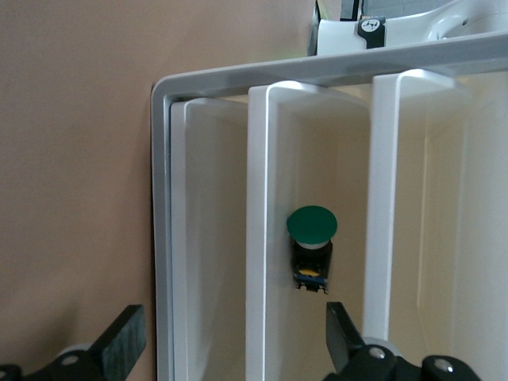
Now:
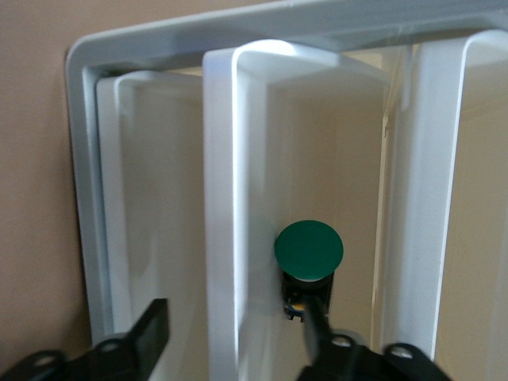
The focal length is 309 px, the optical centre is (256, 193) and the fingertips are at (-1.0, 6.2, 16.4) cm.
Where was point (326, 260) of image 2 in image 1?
[324, 232]
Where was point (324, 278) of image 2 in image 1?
[323, 247]
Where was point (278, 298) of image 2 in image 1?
[289, 268]
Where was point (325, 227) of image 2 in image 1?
[324, 209]
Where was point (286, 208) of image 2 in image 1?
[296, 196]
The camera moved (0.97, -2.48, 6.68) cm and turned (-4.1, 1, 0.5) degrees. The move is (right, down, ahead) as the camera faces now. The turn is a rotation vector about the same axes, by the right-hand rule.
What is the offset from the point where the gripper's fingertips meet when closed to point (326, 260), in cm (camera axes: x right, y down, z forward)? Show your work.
Match in image 1: (324, 232)
Lens distortion: small
Without the rotation = (324, 232) rotated by (4.1, -1, -0.5) degrees = (318, 209)
Disparity in y = 209 - 260 = -51 px
Pixels from centre = 209 - 193 = 16 px
Depth = (focal length × move down - pixels from centre × move ahead) / disparity = (309 × (-2.48) - 16 × 6.68) / (-51) = (-766.32 - 106.88) / (-51) = -873.2 / (-51) = 17.1 cm
Right of the camera = (x - centre x) × depth / focal length = (326 - 256) × 17.1 / 309 = 3.9 cm
Down from the camera = (y - centre y) × depth / focal length = (260 - 193) × 17.1 / 309 = 3.7 cm
From the fingertips = (right, down, depth) - fingertips = (3.9, 3.7, 17.1) - (-1.0, 6.2, 16.4) = (4.9, -2.5, 0.7) cm
Between the fingers? no
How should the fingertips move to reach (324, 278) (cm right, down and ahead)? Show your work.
Match in image 1: (323, 247)
Lens distortion: small
Without the rotation = (323, 247) rotated by (4.1, -1, -0.5) degrees = (317, 224)
Disparity in y = 224 - 278 = -54 px
Pixels from centre = 224 - 193 = 31 px
Depth = (focal length × move down - pixels from centre × move ahead) / disparity = (309 × (-2.48) - 31 × 6.68) / (-54) = (-766.32 - 207.08) / (-54) = -973.4 / (-54) = 18.0 cm
Right of the camera = (x - centre x) × depth / focal length = (324 - 256) × 18.0 / 309 = 4.0 cm
Down from the camera = (y - centre y) × depth / focal length = (278 - 193) × 18.0 / 309 = 5.0 cm
From the fingertips = (right, down, depth) - fingertips = (4.0, 5.0, 18.0) - (-1.0, 6.2, 16.4) = (5.0, -1.2, 1.6) cm
Between the fingers? no
